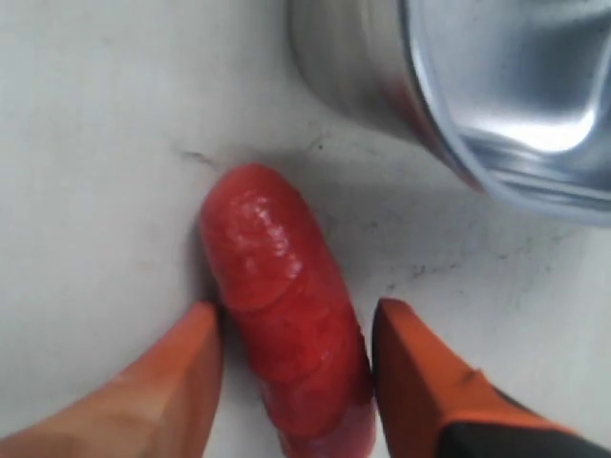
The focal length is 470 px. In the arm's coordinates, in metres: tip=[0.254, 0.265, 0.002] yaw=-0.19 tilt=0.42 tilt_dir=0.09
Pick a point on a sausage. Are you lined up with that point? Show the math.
Sausage: at (286, 304)
Spot straight below the gripper: (301, 333)
Gap right in the picture ~ -0.010 m
Gap up in the picture ~ 0.016 m
Picture right, in the arm's axes = (cos(yaw), sin(yaw)) = (cos(-0.19), sin(-0.19)) = (0.982, -0.189)
Picture up, in the arm's axes = (-sin(yaw), cos(yaw)) = (0.189, 0.982)
Move = gap right * picture right + gap up * picture up = -0.010 * (0.982, -0.189) + 0.016 * (0.189, 0.982) = (-0.007, 0.018) m
Target = tip + move = (0.254, 0.265) + (-0.007, 0.018) = (0.247, 0.283) m
Length of the move = sqrt((-0.007)**2 + 0.018**2) = 0.019 m
Lined up (within 0.02 m)? 0.019 < 0.02, so yes
